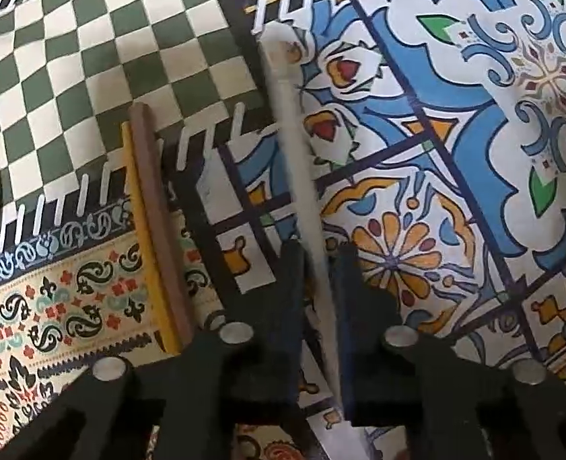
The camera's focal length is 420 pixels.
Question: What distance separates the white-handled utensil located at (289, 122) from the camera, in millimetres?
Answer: roughly 129 mm

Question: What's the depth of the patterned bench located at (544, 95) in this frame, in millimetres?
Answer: roughly 135 mm

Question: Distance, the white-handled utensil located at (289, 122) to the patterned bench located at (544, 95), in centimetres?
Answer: roughly 10.4 cm

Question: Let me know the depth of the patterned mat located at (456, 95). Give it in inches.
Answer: roughly 5.3 in

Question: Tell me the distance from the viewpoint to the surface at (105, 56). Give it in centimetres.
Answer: roughly 13.5 cm

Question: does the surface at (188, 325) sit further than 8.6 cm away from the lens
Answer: yes

